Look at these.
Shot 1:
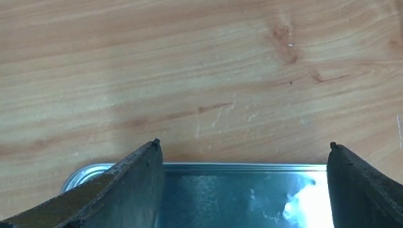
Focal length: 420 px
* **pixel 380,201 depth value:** 9.0 centimetres
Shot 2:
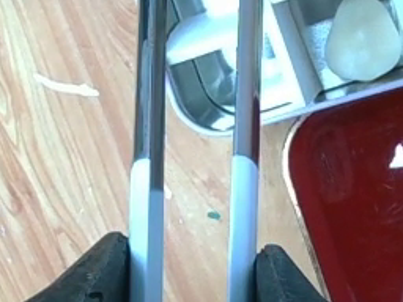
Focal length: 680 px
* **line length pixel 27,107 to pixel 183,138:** 8.1 centimetres
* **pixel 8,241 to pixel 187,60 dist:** 15.7 centimetres
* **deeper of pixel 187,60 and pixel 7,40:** Pixel 7,40
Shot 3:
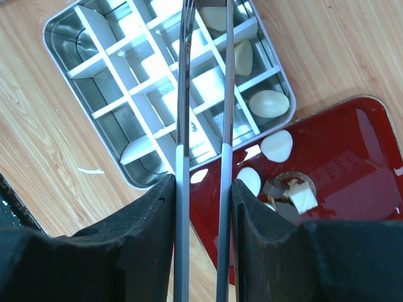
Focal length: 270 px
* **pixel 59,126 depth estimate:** 33.2 centimetres
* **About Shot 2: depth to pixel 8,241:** 35.8 centimetres
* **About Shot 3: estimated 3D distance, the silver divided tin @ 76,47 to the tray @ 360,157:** 32.6 centimetres
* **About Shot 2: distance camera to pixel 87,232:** 34.6 centimetres
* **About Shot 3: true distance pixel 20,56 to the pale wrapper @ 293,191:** 34.8 centimetres
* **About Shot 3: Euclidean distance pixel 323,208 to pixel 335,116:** 10.9 centimetres
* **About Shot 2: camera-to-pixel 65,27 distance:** 32.5 centimetres
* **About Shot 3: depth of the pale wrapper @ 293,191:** 29.6 centimetres
